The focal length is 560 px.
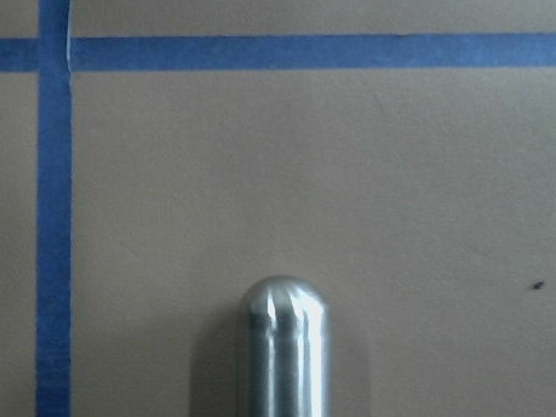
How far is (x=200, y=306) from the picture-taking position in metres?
0.156

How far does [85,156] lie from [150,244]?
0.031 m

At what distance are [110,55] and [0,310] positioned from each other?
7.8cm

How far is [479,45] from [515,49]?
0.010 m

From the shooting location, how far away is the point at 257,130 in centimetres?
15.9

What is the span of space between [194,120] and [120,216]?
34 mm

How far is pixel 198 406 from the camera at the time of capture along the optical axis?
6.12 inches

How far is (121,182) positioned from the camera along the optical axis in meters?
0.156

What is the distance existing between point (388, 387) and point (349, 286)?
3.0 cm

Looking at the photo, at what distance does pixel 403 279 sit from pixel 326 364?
0.032 metres

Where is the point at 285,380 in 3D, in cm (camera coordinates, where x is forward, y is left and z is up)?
(14.2, -0.2, -4.3)

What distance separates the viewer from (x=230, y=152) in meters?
0.158

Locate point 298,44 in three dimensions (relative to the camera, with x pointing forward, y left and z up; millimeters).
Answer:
(160, -6, 47)

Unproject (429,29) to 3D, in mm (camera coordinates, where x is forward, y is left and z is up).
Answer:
(163, -43, 51)

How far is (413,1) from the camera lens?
0.163 m

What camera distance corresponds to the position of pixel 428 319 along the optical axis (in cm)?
16.0

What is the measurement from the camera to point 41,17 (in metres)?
0.156

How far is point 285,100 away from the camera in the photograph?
0.524ft
